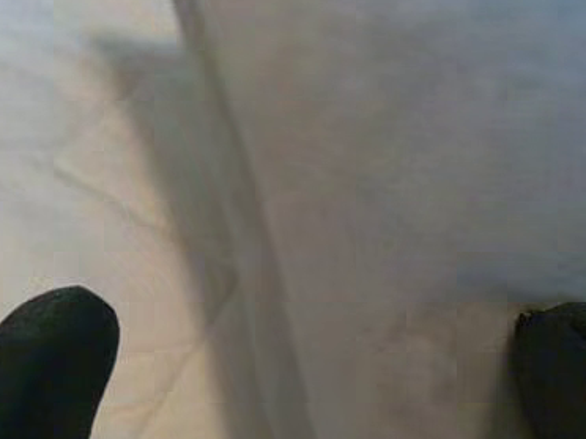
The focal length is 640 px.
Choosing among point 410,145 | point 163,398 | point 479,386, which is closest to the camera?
point 479,386

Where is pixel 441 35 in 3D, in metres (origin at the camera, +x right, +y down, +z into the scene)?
(0.029, -0.036, 0.133)

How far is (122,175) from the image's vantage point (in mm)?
263

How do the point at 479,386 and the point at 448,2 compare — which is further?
the point at 448,2

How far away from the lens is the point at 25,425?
0.219ft

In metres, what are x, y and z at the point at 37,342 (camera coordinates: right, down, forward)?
(-0.032, 0.015, 0.078)

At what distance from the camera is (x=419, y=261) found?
0.113 m

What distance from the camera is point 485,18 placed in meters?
0.133

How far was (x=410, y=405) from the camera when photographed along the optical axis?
4.13 inches

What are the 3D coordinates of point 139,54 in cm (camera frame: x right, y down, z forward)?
(-7.5, -8.0, 31.8)

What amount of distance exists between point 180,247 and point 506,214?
154 mm

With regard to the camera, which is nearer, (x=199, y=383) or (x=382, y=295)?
(x=382, y=295)

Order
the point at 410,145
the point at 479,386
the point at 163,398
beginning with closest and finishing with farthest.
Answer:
the point at 479,386 < the point at 410,145 < the point at 163,398

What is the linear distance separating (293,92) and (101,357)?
7.7 centimetres

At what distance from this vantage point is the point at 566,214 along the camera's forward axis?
0.112 metres

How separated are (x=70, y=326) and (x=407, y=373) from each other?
2.16 inches

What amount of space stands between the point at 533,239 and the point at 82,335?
2.93 inches

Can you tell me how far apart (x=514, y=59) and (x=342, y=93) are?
0.109 feet

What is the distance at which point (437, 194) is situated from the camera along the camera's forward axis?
0.118 metres

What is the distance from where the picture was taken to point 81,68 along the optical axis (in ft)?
0.986

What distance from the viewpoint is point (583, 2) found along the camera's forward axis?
0.131m

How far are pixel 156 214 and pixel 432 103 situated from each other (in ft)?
0.495

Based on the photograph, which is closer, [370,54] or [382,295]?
[382,295]
